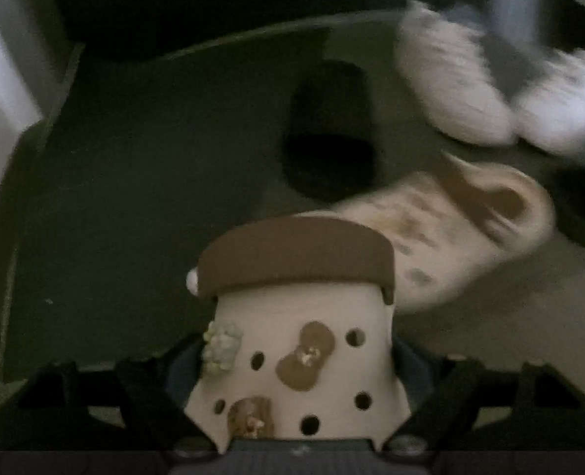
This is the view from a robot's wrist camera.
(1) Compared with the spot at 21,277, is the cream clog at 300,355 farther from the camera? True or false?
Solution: False.
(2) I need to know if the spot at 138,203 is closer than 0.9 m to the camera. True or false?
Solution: True.
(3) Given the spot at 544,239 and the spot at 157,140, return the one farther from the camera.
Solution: The spot at 157,140.
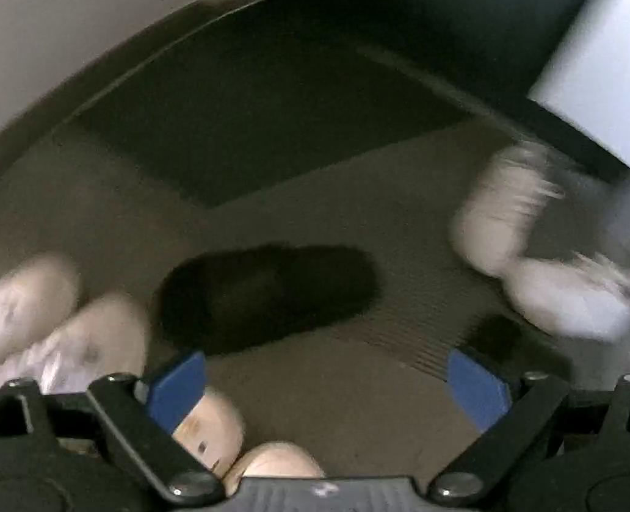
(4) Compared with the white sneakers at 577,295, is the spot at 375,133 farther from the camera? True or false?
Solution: True.
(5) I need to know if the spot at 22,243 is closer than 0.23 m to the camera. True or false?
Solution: False.
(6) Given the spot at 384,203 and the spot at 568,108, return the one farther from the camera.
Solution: The spot at 568,108.
